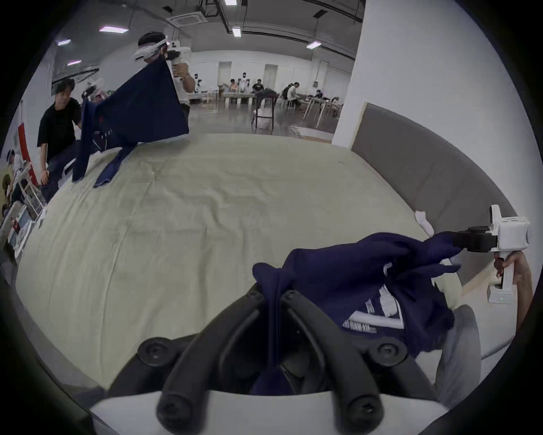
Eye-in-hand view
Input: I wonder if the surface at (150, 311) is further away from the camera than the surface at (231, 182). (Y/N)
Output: N.
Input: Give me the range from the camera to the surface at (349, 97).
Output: 107.9 centimeters.
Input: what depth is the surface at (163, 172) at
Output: 49.1 centimeters.
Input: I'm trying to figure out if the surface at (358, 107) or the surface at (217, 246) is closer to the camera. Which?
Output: The surface at (217, 246).
